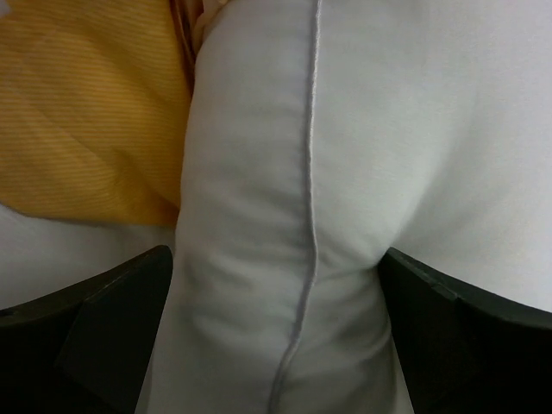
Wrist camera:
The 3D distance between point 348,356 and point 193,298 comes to 5.7cm.
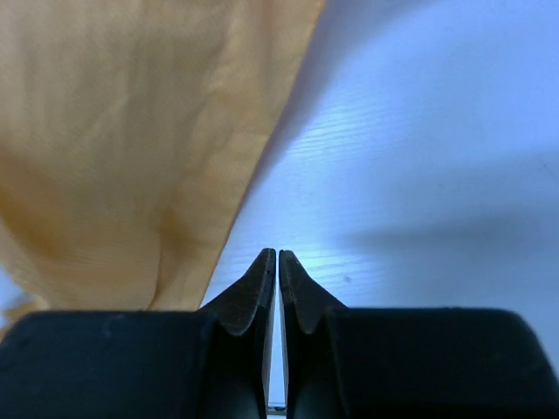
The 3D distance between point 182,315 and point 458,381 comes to 2.7cm.
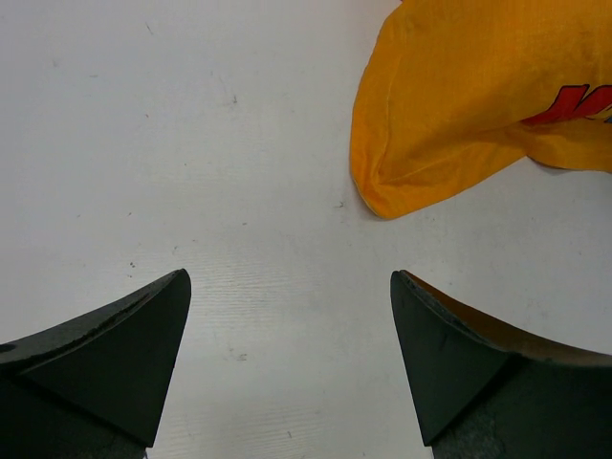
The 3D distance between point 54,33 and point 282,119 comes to 25.7cm.
